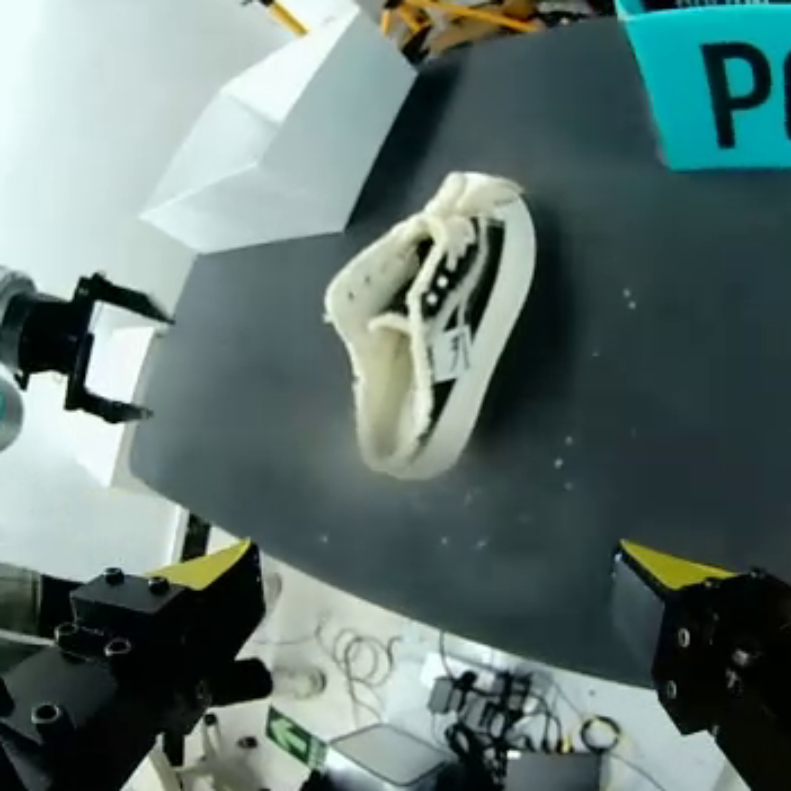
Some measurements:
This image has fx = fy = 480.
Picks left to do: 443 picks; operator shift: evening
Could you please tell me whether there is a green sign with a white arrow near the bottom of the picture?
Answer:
Yes, there is a green sign with a white arrow near the bottom.
how big is the shoe at column 431, row 316 lengthwise
Measure in mm. Just the number.
Answer:
238
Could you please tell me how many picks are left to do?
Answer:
443 picks
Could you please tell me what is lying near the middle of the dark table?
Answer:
It is a cream and black shoe with laces.
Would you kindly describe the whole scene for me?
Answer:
A cream and black shoe lies on a dark grey table, with a white angular object at the upper left and a turquoise container at the upper right. Two black gripper fingers with yellow tips reach in from the bottom corners, and another black gripper is visible at the left. Below the table edge there are cables and other equipment on a pale floor.
